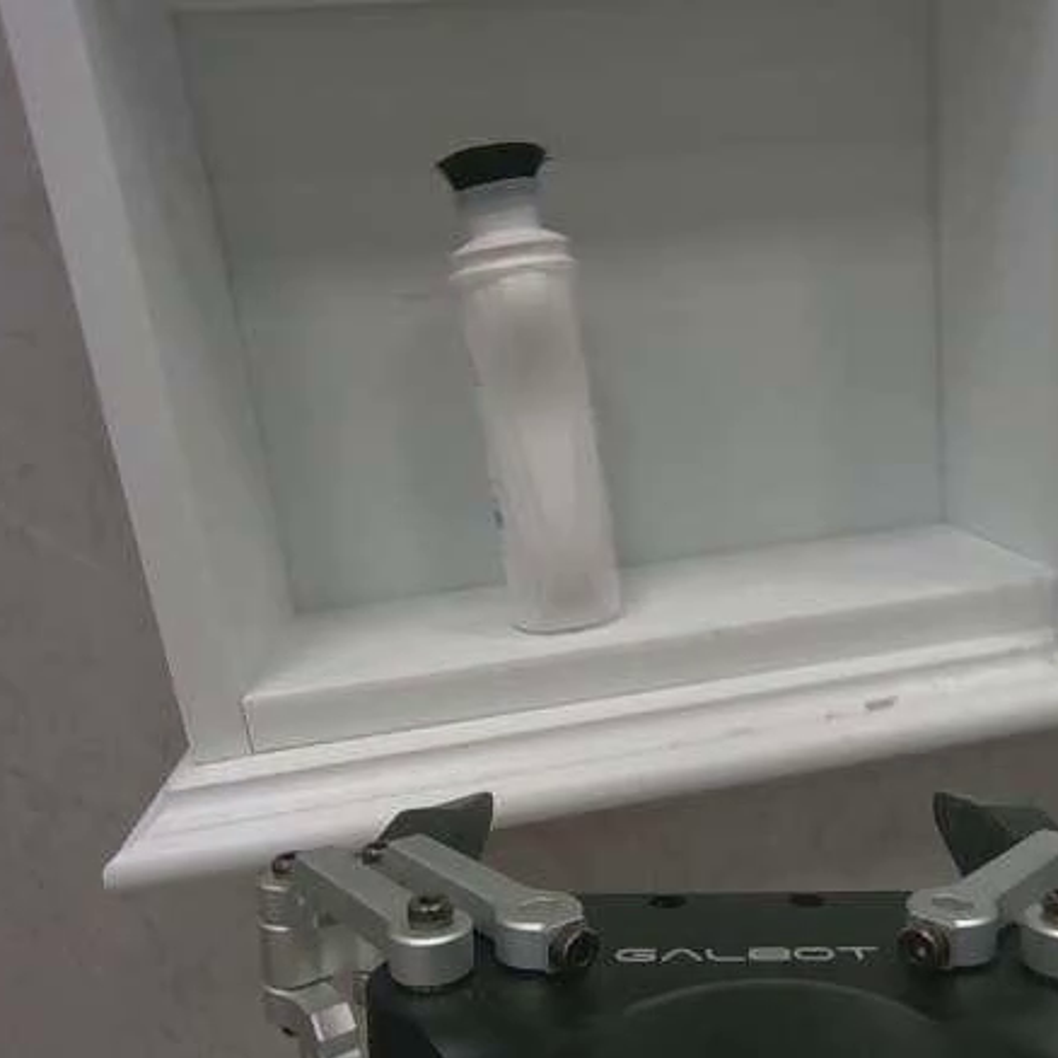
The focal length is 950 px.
the white bottle estimated length (centimetres): 14.5
the white bottle width across (centimetres): 3.3
camera depth of the white bottle (centimetres): 28.2
